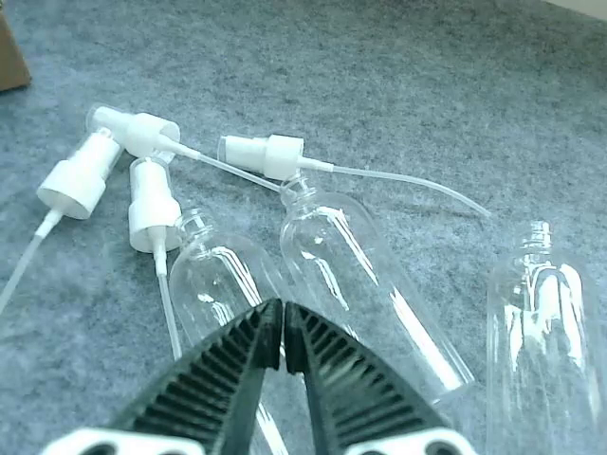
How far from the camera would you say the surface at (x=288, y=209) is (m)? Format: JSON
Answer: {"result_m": 0.212}
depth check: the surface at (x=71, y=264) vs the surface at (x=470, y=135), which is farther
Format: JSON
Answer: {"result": "surface at (x=470, y=135)"}
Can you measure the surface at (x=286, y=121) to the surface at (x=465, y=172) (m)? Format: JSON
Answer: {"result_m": 0.107}
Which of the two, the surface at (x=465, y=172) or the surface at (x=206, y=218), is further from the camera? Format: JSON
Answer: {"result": "surface at (x=465, y=172)"}
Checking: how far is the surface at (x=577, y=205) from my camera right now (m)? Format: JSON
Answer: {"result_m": 0.246}
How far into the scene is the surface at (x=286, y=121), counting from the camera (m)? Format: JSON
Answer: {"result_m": 0.247}
